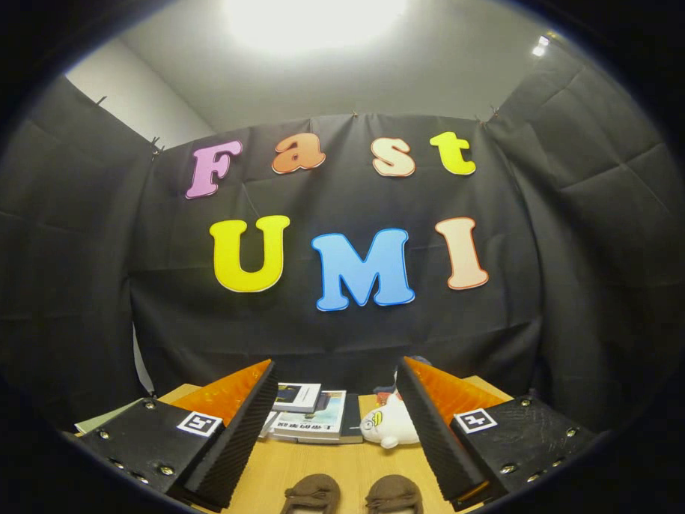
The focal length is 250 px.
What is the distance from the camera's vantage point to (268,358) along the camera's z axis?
787 mm

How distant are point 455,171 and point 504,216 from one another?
29.4cm

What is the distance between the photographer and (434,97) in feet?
5.396

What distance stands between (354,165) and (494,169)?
0.623 meters

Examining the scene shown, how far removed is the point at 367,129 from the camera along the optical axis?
964 millimetres

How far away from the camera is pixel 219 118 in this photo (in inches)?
77.12

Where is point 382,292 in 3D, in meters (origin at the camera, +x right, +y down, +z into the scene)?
(0.135, 0.138, 0.817)

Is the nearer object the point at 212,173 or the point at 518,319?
the point at 518,319

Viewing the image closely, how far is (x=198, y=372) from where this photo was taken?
757 mm

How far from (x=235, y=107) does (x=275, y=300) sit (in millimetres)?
2295

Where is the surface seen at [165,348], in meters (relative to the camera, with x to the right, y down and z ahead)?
(-0.752, 0.438, 0.774)

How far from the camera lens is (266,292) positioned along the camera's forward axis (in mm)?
838

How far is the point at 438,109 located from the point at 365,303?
2178 millimetres

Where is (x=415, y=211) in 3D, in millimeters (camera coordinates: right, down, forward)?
(269, -192, 863)

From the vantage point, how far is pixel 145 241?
2.799 ft

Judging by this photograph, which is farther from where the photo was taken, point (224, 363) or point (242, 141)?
point (242, 141)

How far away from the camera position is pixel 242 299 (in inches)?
32.79

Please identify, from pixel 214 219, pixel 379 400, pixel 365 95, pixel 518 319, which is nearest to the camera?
pixel 379 400

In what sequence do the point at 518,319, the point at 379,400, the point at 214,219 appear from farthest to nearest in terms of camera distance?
the point at 214,219 > the point at 518,319 > the point at 379,400

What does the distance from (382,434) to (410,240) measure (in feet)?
2.285

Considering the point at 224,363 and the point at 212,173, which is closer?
the point at 224,363

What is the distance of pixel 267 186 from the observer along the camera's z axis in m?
0.917

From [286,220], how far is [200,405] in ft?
2.800
